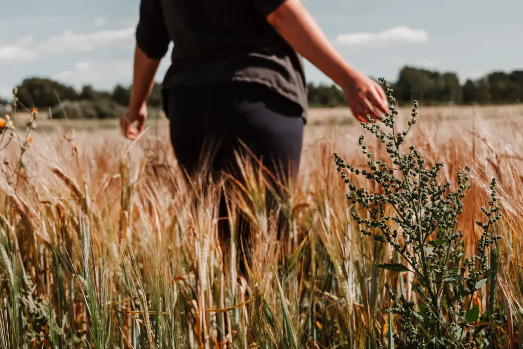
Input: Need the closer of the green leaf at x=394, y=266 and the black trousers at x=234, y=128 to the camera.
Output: green leaf
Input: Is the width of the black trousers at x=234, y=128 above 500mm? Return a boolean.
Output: False
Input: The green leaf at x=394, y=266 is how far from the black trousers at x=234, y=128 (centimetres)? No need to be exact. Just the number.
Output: 69
